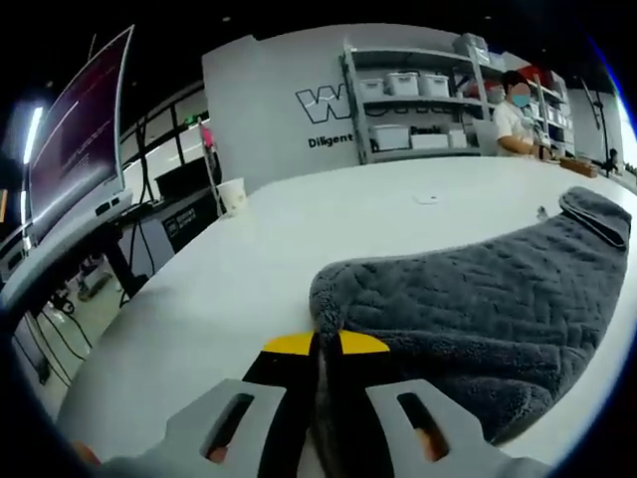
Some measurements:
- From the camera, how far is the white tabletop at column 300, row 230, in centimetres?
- 31.5 centimetres.
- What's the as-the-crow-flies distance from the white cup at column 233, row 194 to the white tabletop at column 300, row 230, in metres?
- 0.251 metres.
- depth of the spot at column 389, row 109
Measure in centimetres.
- 215.6 centimetres.
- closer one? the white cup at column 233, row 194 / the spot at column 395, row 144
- The white cup at column 233, row 194.
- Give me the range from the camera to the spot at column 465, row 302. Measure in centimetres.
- 10.5 centimetres.
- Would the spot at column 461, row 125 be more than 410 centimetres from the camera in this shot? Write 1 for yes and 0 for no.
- 0
